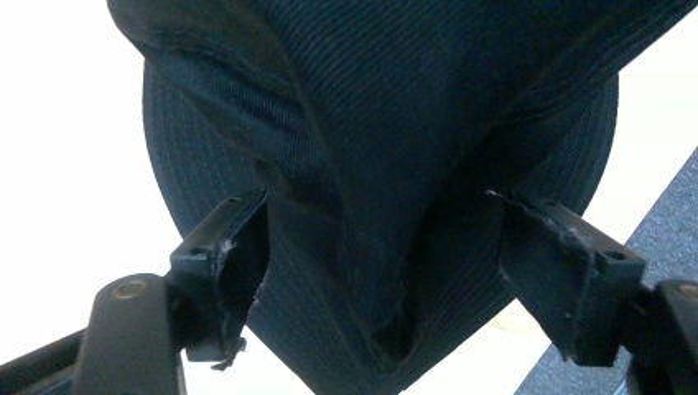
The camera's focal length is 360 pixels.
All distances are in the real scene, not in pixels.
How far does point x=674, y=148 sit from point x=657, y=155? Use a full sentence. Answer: Measured point to point, point x=657, y=155 and point x=674, y=148 are 1.0 cm apart.
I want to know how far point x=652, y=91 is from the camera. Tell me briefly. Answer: Point x=652, y=91 has a depth from the camera of 20.2 cm.
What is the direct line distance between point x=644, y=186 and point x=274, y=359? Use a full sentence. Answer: The real-world distance between point x=644, y=186 and point x=274, y=359 is approximately 22.9 cm.
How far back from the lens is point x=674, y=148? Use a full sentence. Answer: As far as I can tell, point x=674, y=148 is 20.2 cm from the camera.
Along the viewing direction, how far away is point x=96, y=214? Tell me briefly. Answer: The photo places point x=96, y=214 at a depth of 19.2 cm.
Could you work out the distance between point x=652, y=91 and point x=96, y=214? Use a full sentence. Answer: The direct distance between point x=652, y=91 and point x=96, y=214 works out to 31.8 cm.
